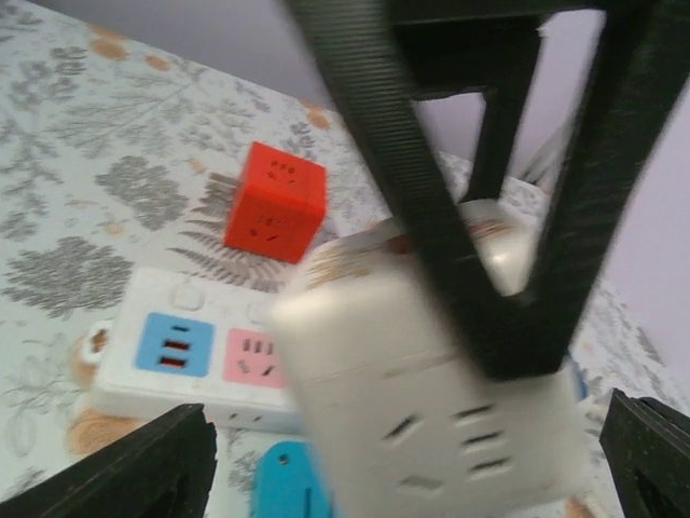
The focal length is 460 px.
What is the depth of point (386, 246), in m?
0.09
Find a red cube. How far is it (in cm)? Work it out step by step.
Pixel: (274, 200)
Edges: (263, 256), (296, 157)
Span in the image = sqrt((296 - 263)^2 + (256 - 157)^2) = 104 px
Physical span ≈ 7.8 cm
Depth = focal length * physical span / span in the image = 460 * 7.8 / 104 = 34.5 cm
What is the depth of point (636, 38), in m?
0.06
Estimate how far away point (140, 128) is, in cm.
37.1
